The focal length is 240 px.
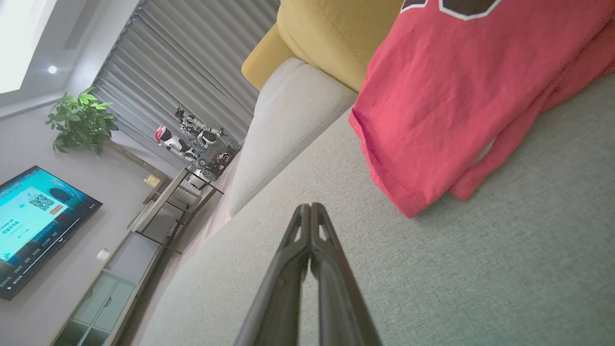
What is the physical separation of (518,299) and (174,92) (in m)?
4.204

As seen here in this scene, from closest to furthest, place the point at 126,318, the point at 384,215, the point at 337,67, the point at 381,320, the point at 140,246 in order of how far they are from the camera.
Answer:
the point at 381,320
the point at 384,215
the point at 337,67
the point at 126,318
the point at 140,246

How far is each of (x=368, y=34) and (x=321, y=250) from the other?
0.566m

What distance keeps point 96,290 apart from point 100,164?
5.708ft

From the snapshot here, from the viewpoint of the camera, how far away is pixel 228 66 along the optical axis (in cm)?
341.0

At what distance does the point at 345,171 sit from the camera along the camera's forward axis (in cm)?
30.2

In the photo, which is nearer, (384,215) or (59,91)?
(384,215)

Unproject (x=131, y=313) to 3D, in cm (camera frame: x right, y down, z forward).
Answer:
(-152.7, 104.8, 199.0)

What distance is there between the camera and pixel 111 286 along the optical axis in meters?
2.007

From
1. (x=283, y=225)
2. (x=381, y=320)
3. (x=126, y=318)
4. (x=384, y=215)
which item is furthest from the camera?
(x=126, y=318)

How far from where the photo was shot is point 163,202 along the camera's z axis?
2190 mm

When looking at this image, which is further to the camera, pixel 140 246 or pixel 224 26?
pixel 224 26

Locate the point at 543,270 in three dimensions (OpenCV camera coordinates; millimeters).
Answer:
(133, 44, 128)

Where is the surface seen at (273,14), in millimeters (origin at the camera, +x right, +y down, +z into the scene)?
(-471, -2405, 3146)

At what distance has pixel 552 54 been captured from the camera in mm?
149

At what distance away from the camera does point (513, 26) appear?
15.8cm

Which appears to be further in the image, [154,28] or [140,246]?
[154,28]

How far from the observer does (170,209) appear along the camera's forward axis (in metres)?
2.933

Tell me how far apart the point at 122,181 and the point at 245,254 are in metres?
3.446

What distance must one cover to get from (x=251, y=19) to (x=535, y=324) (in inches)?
156.39

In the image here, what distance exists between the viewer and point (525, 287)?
13.0 cm

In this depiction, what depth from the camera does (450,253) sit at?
16.5cm

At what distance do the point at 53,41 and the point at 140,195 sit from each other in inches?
77.49
